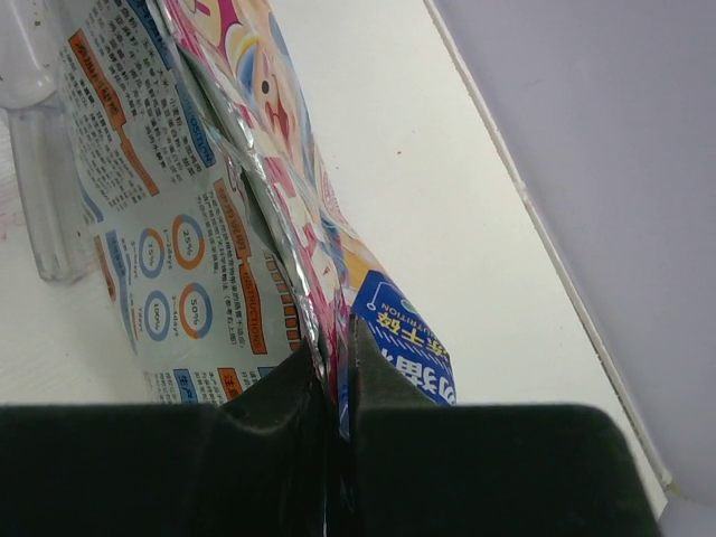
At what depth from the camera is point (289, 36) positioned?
417 millimetres

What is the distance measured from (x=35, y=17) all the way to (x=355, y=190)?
0.284 meters

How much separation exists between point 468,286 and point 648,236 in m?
0.208

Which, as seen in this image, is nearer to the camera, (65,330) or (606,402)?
(65,330)

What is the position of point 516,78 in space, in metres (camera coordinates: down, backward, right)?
(-0.218, -0.495, 0.176)

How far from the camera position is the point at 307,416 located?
0.080 meters

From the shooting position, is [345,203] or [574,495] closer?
[574,495]

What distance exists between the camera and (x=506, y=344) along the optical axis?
1.722 ft

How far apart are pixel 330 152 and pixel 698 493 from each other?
0.735 meters

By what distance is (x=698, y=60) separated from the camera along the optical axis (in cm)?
36.7

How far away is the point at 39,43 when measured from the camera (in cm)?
32.0

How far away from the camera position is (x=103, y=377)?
0.327 metres

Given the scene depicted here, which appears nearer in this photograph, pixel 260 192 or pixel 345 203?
pixel 260 192

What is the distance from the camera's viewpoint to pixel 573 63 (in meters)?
0.441

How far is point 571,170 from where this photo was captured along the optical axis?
1.674ft

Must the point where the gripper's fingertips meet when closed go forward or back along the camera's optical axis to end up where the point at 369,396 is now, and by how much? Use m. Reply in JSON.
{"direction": "back", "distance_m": 0.066}

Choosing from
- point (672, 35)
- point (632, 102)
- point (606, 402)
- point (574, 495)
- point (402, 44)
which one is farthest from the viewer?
point (606, 402)

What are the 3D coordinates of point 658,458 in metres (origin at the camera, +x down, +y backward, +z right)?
(0.287, -0.664, 0.455)

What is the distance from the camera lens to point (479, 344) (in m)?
0.504

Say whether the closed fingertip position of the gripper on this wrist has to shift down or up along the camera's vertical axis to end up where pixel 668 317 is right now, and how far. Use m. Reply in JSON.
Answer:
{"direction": "down", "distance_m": 0.036}

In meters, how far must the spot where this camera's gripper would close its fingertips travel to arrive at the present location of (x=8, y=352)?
0.286

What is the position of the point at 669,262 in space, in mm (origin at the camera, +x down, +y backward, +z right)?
(-9, -486, 345)

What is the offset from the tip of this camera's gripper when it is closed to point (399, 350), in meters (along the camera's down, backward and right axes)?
(0.018, -0.059, 0.024)

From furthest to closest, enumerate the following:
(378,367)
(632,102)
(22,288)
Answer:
(632,102)
(22,288)
(378,367)

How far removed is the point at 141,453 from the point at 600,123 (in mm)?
527

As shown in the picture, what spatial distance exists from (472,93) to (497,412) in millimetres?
559

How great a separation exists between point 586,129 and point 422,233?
0.210 metres
